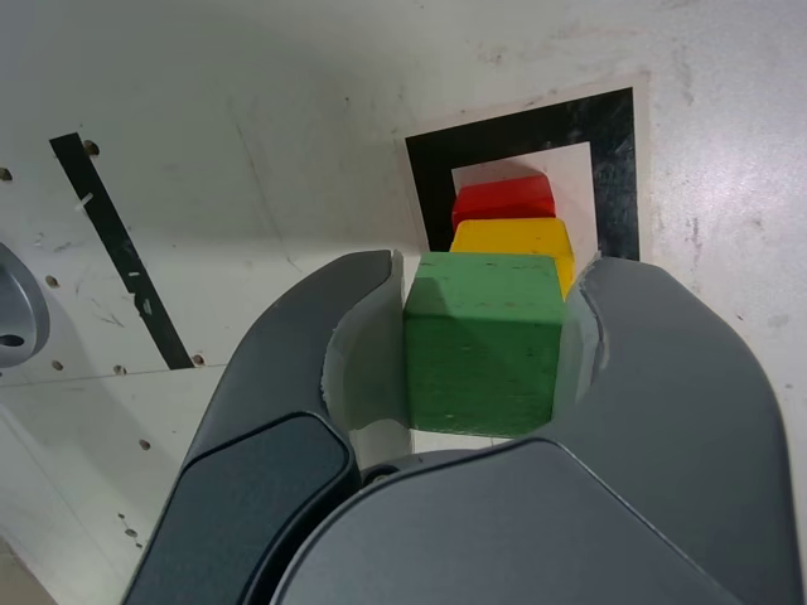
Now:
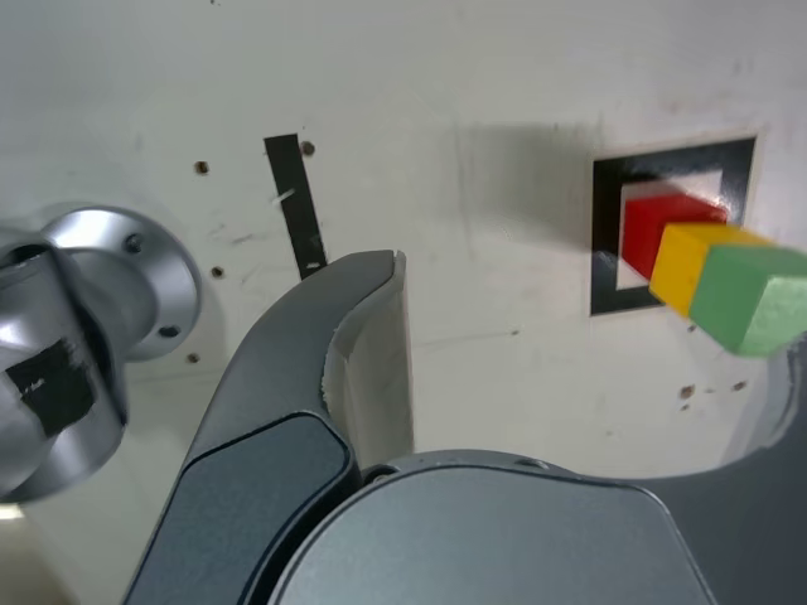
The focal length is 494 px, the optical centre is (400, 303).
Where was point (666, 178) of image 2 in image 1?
[511, 155]
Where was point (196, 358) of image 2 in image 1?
[60, 365]
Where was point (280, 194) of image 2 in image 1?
[81, 199]
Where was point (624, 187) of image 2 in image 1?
[456, 170]
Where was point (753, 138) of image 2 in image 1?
[627, 89]
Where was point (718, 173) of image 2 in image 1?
[585, 144]
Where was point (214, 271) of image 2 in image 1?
[49, 280]
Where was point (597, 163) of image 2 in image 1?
[410, 140]
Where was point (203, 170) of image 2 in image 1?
[8, 178]
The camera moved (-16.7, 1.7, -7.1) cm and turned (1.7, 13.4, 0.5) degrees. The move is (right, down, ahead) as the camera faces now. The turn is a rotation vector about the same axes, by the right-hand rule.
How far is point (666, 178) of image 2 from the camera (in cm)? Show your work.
In image 1: (511, 155)
Lens distortion: small
Corrected for the turn = (511, 155) rotated by (-1.7, -13.4, -0.5) degrees = (392, 174)
Shift in x = 392 - 666 = -274 px
Pixels from centre = 392 - 400 = -8 px
Depth = (focal length * move right - pixels from centre * move ahead) / shift = (494 * (-16.7) - (-8) * (-7.1)) / (-274) = (-8249.8 - 56.8) / (-274) = -8306.6 / (-274) = 30.3 cm
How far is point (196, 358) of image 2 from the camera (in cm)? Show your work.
In image 1: (60, 365)
Lens distortion: small
Corrected for the turn = (60, 365) rotated by (-1.7, -13.4, -0.5) degrees = (-149, 400)
Shift in x = -149 - 196 = -345 px
Pixels from centre = -149 - 400 = -549 px
Depth = (focal length * move right - pixels from centre * move ahead) / shift = (494 * (-16.7) - (-549) * (-7.1)) / (-345) = (-8249.8 - 3897.9) / (-345) = -12147.7 / (-345) = 35.2 cm
